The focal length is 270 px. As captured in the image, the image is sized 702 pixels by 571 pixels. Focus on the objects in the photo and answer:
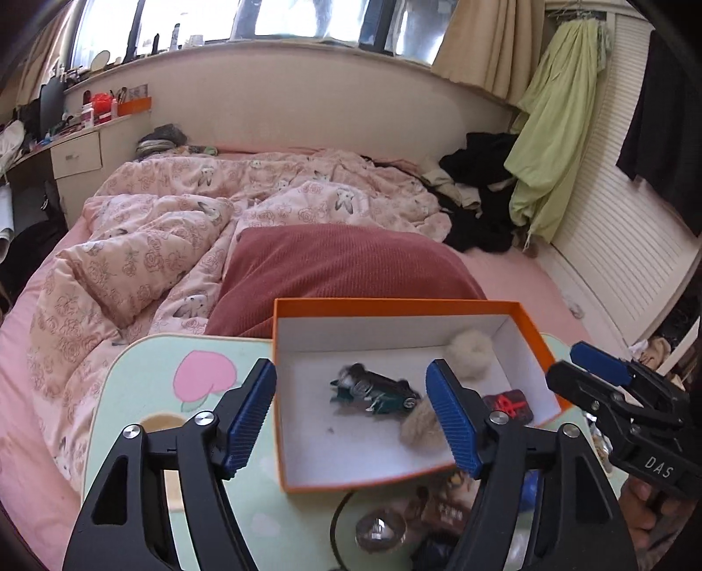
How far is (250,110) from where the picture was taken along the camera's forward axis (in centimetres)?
90.6

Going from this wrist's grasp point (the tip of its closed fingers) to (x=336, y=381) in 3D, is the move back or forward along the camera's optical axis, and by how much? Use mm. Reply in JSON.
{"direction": "forward", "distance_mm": 80}

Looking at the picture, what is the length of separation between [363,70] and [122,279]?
1.150m

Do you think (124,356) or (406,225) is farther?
(406,225)

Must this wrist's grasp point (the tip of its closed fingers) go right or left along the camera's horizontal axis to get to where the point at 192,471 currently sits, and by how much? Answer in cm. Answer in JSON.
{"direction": "left", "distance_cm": 4.0}

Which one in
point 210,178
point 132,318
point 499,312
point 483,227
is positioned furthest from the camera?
point 483,227

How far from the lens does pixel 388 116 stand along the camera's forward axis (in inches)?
39.76

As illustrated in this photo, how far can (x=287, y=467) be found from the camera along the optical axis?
0.515 feet

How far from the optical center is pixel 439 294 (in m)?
0.277

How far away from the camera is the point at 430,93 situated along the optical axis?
0.937m

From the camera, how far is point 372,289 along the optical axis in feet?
0.859

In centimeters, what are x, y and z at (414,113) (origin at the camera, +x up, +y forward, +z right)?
(82.5, 100.4, 29.5)

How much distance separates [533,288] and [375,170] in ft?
2.373

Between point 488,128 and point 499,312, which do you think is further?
point 488,128

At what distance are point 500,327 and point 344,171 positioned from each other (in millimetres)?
794

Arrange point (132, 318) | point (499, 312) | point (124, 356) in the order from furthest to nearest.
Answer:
point (132, 318)
point (499, 312)
point (124, 356)

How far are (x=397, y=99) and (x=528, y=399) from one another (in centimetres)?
122.3

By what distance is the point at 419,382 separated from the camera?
0.228 meters

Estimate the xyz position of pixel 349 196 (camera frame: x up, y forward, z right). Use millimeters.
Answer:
(220, 585, 0)

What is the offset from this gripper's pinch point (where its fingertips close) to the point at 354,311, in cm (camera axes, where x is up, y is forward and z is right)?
(2.2, 7.5, 0.4)

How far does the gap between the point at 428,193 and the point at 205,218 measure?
77.8 centimetres

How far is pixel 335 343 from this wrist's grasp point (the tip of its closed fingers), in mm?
98

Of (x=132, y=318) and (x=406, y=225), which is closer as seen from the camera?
(x=132, y=318)

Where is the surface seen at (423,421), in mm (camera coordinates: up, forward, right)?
(-91, 174, 53)

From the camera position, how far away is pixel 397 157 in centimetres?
115.9

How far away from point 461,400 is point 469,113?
1.403 meters

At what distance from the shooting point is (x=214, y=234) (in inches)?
18.80
